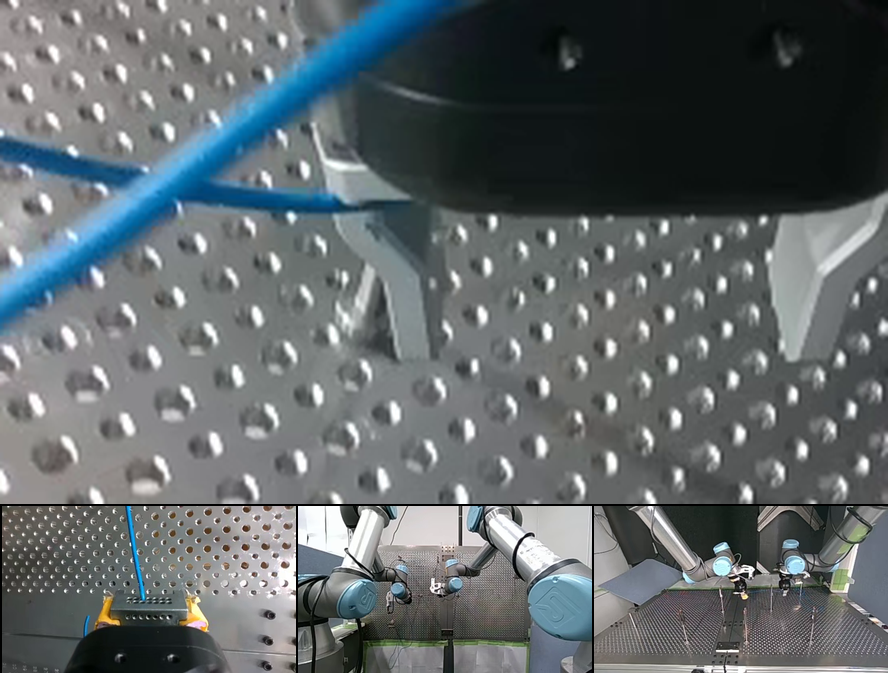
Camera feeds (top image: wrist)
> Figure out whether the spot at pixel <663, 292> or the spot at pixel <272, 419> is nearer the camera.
Pretty sure it's the spot at pixel <272, 419>.
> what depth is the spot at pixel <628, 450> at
Maybe 26.1 cm.
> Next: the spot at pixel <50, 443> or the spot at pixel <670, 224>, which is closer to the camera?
The spot at pixel <50, 443> is nearer the lens.
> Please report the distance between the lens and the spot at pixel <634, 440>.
I'd estimate 26.2 cm.
